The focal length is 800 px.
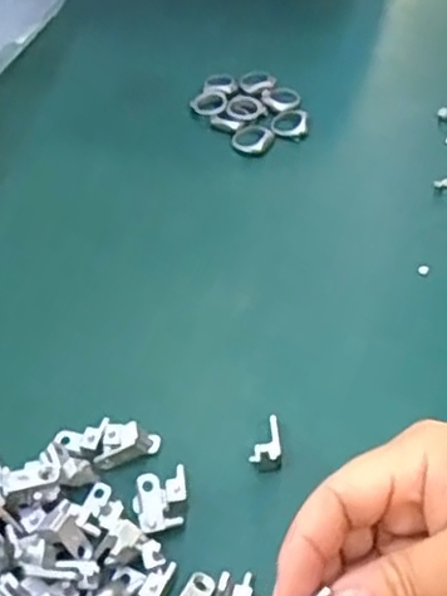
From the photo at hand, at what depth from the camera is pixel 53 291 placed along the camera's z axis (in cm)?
41.7

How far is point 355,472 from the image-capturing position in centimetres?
26.6

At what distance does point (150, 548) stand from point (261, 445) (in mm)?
62

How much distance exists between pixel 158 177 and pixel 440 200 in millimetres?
159

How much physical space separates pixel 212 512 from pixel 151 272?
0.137 m

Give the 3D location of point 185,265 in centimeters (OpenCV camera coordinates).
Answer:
(-2.0, -1.7, 42.2)

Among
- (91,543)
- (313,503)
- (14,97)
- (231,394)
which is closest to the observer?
(313,503)

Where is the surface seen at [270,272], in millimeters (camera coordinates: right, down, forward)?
(24, -13, 413)

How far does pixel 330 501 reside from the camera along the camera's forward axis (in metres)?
0.262

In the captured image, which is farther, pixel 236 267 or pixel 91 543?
pixel 236 267

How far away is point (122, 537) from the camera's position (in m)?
0.311

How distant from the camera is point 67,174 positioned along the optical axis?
0.473m

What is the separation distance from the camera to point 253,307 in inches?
15.74

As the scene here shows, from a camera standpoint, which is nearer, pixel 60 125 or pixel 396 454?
pixel 396 454

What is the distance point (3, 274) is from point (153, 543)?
0.174 metres

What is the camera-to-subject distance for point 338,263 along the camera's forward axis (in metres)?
0.413

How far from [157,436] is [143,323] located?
0.215ft

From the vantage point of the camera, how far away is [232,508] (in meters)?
0.335

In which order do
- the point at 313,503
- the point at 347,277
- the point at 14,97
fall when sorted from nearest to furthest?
the point at 313,503 → the point at 347,277 → the point at 14,97

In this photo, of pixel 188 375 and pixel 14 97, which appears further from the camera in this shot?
pixel 14 97

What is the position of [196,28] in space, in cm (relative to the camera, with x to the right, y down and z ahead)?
(-1.8, -18.6, 55.6)

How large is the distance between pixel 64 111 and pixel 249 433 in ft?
0.857

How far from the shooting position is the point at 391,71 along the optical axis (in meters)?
0.513
